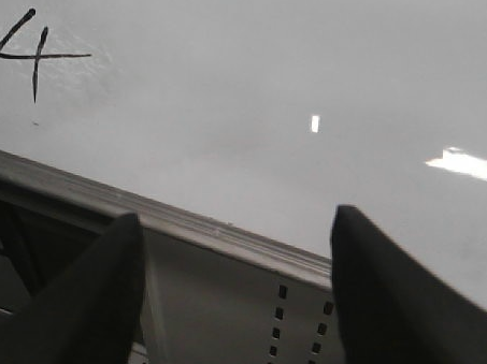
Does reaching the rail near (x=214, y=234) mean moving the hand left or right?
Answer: Left
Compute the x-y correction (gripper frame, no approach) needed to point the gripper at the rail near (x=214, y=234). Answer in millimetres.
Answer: 15 mm left; 129 mm down
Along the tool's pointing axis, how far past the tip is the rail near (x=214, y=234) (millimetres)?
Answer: 194 mm
